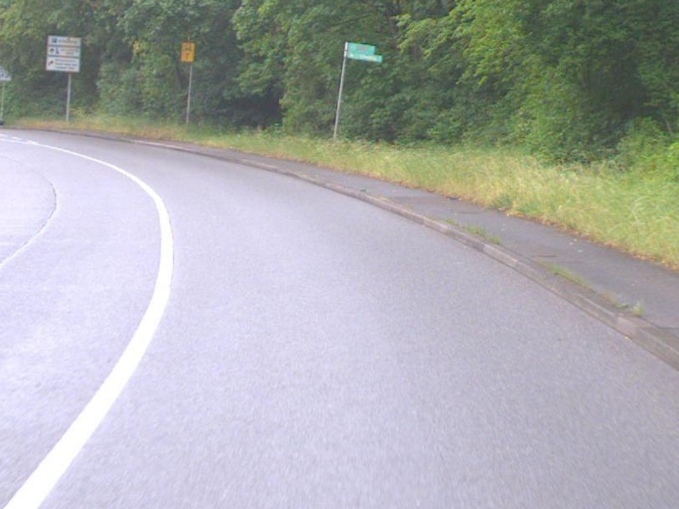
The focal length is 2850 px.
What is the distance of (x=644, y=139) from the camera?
48770 millimetres

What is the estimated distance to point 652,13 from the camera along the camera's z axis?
1831 inches

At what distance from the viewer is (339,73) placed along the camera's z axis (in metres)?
77.0

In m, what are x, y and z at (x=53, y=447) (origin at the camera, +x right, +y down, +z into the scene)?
(-1.28, 0.86, 12.94)

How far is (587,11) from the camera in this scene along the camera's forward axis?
45709 mm

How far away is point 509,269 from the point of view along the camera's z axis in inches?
1059

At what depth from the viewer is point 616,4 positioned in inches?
1824

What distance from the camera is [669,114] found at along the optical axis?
1910 inches

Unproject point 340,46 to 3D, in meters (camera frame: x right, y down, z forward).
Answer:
(0.03, -5.31, 73.58)

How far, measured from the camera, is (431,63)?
234 feet

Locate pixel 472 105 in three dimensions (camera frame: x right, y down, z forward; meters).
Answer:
(3.21, -3.59, 68.91)

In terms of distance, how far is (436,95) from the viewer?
69.5m
